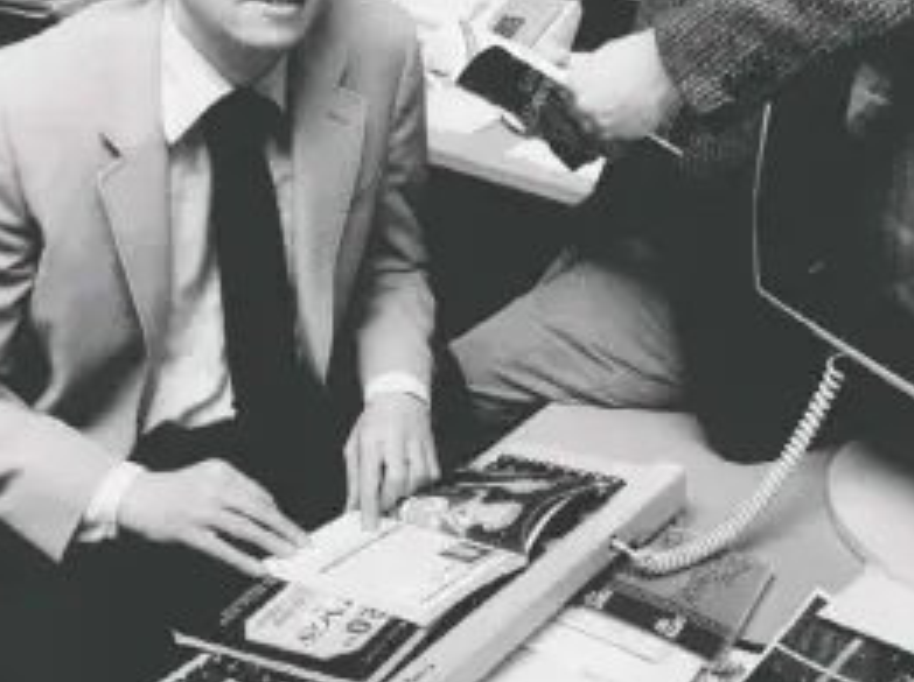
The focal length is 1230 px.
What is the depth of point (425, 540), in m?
1.087
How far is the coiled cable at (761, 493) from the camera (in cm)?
115.2
